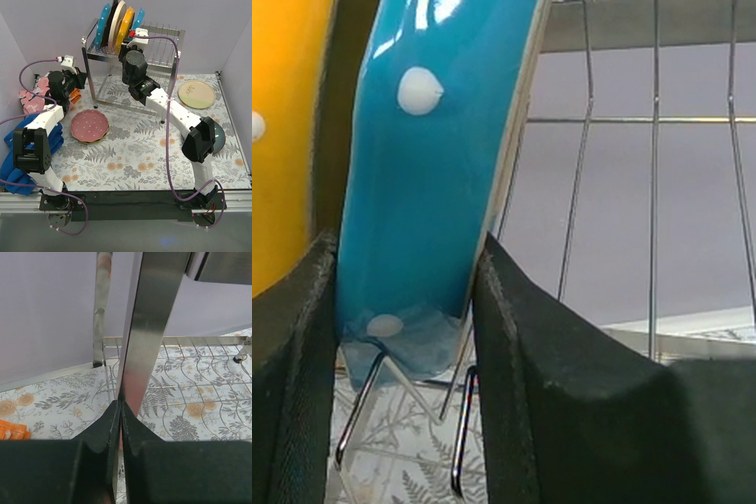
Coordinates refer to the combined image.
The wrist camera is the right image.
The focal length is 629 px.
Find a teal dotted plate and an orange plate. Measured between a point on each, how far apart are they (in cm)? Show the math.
Teal dotted plate: at (431, 96), depth ≈ 9.9 cm
Orange plate: at (265, 62), depth ≈ 11.3 cm
Gap in the image plane ≈ 3.1 cm
Depth gap = 11.3 - 9.9 = 1.4 cm
Straight-line distance = sqrt(gap in the image plane^2 + depth gap^2) = sqrt(3.1^2 + 1.4^2) = 3.4 cm
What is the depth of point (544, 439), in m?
0.070
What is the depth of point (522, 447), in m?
0.085
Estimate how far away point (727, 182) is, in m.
0.497
